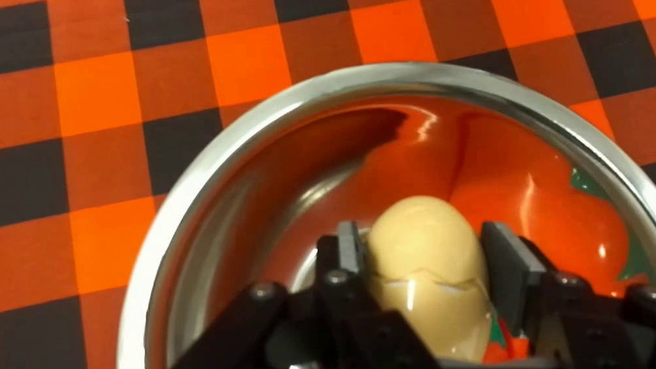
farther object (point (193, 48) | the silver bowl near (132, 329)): point (193, 48)
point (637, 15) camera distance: 28.3 cm
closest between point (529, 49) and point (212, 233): point (212, 233)
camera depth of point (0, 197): 24.9 cm
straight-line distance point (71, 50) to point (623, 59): 31.0 cm
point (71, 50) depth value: 26.9 cm
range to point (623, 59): 27.6 cm
